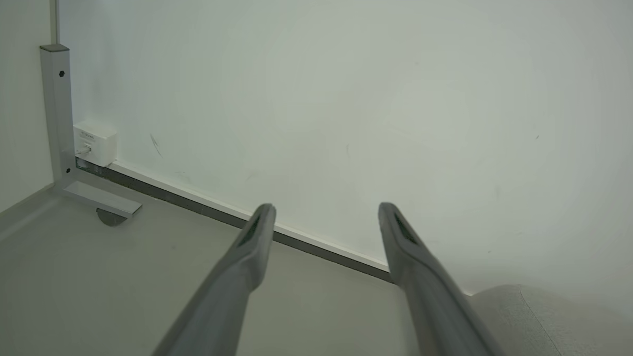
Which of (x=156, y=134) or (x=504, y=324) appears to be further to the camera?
(x=156, y=134)

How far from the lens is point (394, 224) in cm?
9.2

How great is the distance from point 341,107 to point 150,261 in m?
0.57

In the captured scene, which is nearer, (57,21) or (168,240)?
(57,21)

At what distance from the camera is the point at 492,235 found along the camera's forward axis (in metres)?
0.73

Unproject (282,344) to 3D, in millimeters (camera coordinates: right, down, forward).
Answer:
(-75, 371, 547)

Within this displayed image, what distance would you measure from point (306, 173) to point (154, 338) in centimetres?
47.6

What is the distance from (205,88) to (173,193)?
0.32m

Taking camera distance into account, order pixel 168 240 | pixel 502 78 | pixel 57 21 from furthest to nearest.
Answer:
pixel 168 240 → pixel 502 78 → pixel 57 21

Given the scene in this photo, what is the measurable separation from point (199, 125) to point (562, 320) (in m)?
0.88

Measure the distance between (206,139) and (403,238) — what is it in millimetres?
659

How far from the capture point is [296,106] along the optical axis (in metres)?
0.60

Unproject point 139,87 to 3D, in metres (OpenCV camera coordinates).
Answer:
(-0.418, -0.213, 0.608)

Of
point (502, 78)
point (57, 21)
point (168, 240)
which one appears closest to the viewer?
point (57, 21)

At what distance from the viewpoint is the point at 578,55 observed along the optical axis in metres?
0.50

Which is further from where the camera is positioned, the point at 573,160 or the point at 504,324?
the point at 573,160

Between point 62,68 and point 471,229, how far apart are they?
1.02 meters

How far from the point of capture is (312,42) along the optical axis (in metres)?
0.54

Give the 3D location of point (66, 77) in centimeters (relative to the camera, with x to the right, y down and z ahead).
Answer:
(-46.8, -18.9, 47.1)

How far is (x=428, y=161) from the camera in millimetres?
640

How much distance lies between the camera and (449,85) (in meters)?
0.56

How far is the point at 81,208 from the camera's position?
2.029ft

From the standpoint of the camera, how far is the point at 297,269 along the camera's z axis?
0.74m
